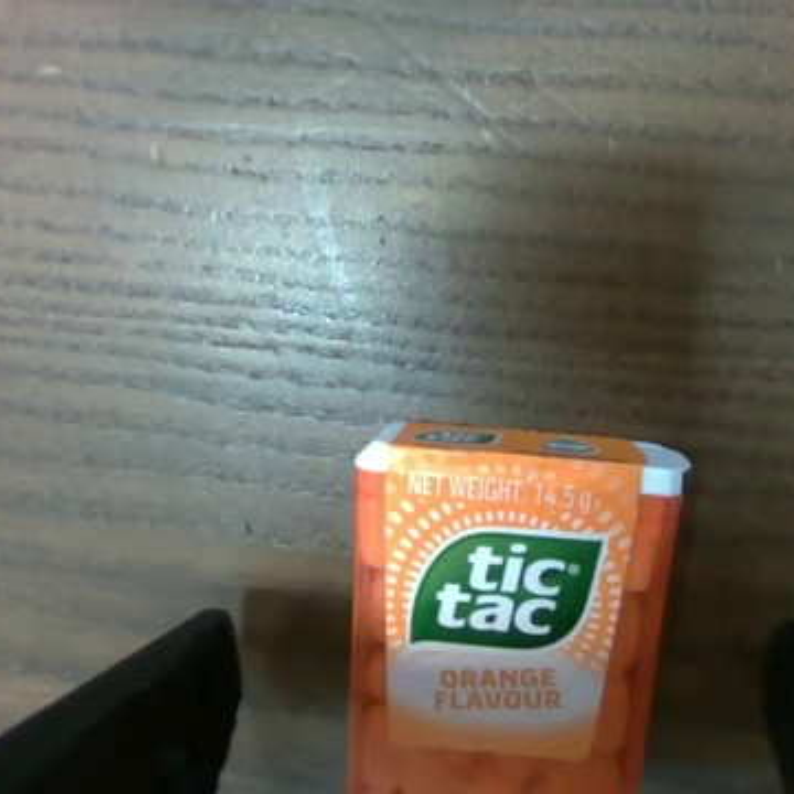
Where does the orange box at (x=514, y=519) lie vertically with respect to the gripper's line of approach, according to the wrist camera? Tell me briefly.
Go 1.0 in up.
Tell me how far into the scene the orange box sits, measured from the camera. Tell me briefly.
It's about 3.2 in away.
